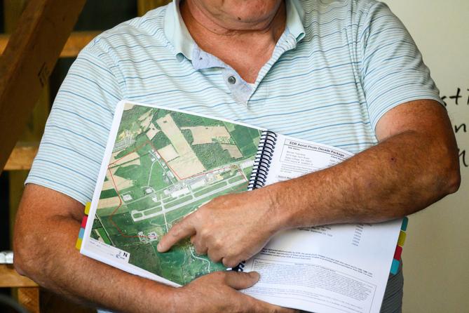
> Estimate depth: the black spiral binding at x=261, y=170.
Approximately 4.9 ft.
> Is the book page at x=163, y=187's width under 0.6 ft?
Nope.
> The shirt sleeve at x=78, y=125 — how long is it?
Approximately 0.8 ft.
> i need the depth for the book page at x=163, y=187
Approximately 4.9 ft.
> need distance the book page at x=163, y=187 to the black spiral binding at x=261, y=170
Approximately 0.5 ft.
> What's the range from the camera to the shirt sleeve at x=78, y=125?
Approximately 5.2 ft.
